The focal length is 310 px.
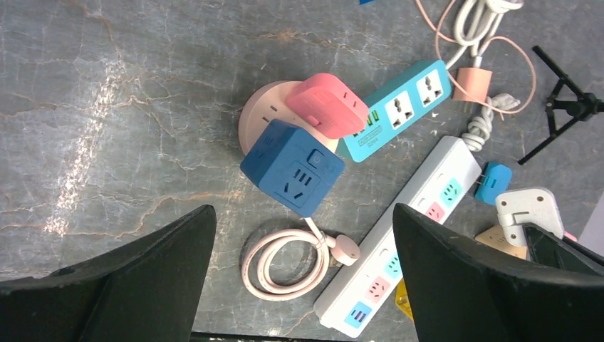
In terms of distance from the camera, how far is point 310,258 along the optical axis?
38.9cm

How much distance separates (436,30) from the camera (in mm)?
379

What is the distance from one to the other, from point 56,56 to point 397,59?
33.2cm

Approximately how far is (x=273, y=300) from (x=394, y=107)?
0.879ft

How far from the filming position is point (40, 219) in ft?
0.841

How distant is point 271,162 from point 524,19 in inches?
17.92

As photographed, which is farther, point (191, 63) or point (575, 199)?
point (575, 199)

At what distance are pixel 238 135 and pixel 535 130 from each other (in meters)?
0.513

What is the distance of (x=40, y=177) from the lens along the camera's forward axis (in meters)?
0.249

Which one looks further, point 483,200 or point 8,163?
point 483,200

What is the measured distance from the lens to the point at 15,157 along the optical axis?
23.9cm

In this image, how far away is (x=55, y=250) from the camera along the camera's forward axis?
0.875 feet

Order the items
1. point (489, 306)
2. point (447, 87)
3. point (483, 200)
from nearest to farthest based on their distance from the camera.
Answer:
point (489, 306) → point (447, 87) → point (483, 200)

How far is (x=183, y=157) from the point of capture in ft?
0.960

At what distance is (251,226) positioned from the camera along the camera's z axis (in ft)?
1.124

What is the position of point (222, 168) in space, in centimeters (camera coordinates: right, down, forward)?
(-8.5, -0.4, 31.1)

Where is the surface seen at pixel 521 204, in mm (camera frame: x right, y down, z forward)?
(246, 37, 350)
